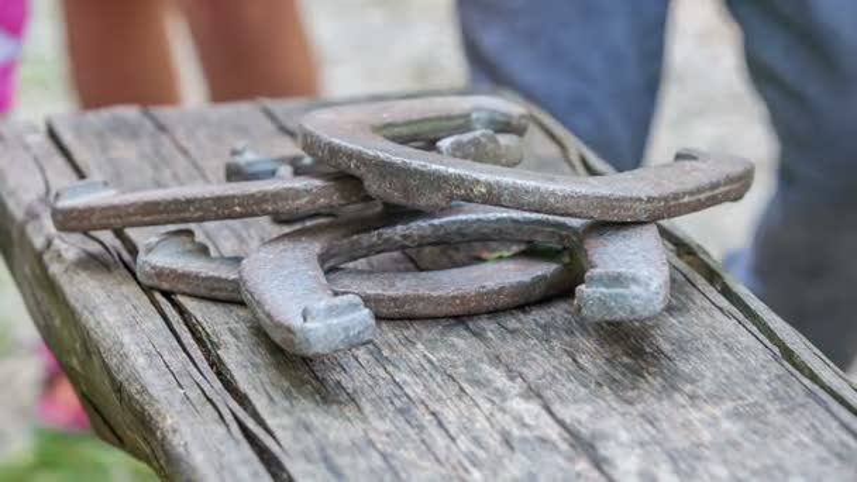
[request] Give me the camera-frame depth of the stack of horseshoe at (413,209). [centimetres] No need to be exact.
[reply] 95
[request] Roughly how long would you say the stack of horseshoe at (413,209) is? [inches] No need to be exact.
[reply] 11
